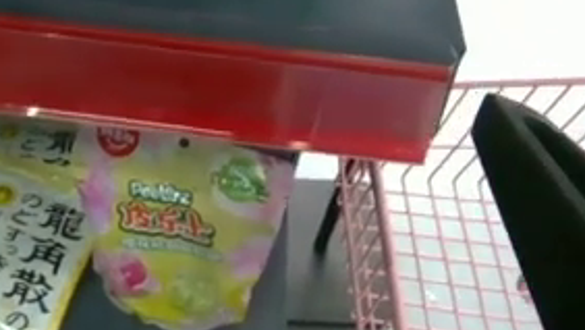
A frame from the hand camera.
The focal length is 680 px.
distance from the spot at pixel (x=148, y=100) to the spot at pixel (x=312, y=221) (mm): 1029
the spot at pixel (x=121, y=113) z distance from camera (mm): 257
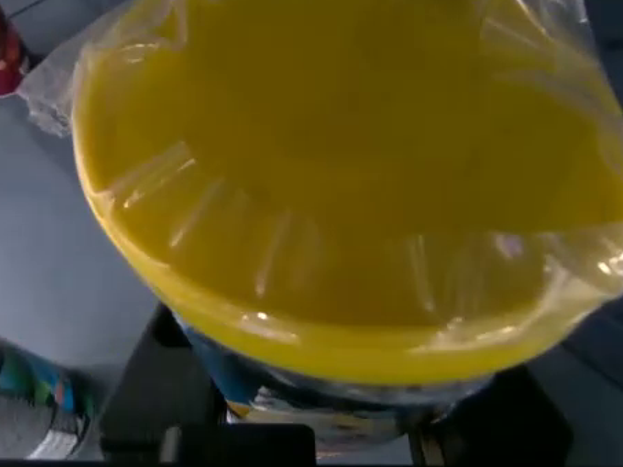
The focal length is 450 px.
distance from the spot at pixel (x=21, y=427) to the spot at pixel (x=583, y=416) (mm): 301
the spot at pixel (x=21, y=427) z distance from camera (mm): 193
